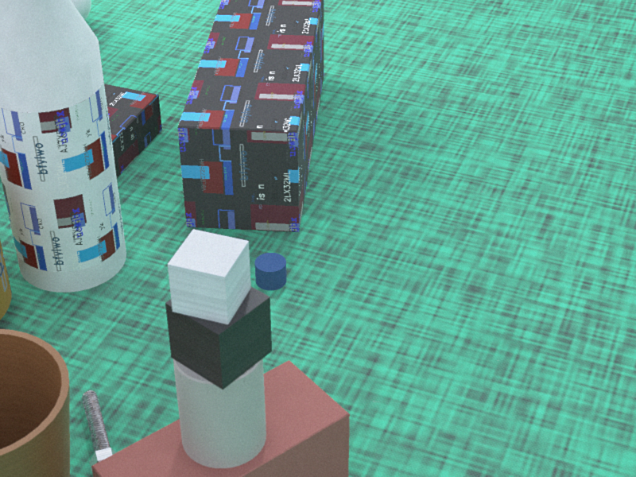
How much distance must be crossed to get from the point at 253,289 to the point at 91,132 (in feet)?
0.622

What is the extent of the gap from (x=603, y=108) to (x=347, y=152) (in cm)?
19.3

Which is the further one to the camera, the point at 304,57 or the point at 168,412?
the point at 304,57

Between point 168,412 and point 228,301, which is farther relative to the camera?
point 168,412

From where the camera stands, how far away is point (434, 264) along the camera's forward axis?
672 millimetres

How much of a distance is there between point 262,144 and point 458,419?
199 millimetres

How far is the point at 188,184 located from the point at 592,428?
275mm

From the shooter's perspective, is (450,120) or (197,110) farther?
(450,120)

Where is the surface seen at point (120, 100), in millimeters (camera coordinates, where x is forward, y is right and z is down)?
(768, -133, -93)

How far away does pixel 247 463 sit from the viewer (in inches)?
19.33

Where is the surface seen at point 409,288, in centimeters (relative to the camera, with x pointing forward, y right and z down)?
(65.4, 5.2, 2.9)

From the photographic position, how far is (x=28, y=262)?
0.647 meters

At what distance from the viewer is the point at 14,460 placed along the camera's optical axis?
43.8cm

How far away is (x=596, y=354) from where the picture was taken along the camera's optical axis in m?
0.609

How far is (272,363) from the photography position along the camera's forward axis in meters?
0.604

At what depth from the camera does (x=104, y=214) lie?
63.6 centimetres

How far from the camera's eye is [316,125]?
2.610ft

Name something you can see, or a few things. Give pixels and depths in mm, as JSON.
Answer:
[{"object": "cap", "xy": [270, 271], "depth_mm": 644}]
